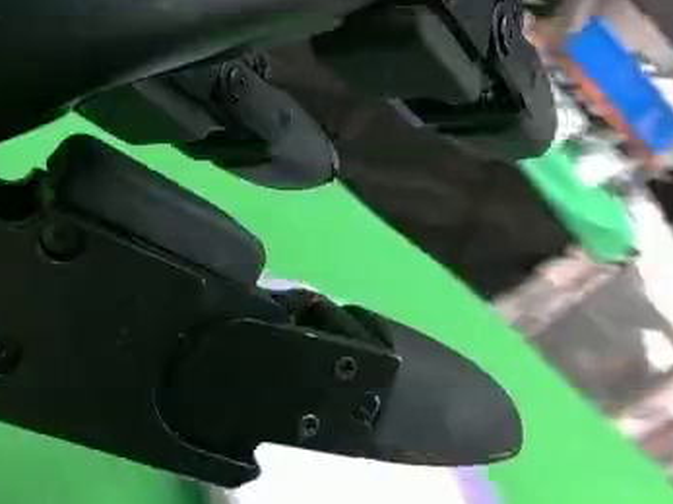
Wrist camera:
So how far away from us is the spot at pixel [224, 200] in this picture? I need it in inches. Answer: Around 17.9 in.
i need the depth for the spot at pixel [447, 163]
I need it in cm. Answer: I'd estimate 108.6 cm.
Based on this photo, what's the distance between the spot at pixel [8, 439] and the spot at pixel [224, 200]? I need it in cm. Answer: 22.5 cm or so.
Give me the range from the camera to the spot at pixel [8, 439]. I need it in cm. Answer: That's 25.1 cm.
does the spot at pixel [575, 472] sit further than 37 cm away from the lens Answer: Yes
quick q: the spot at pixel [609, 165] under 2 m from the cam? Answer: Yes
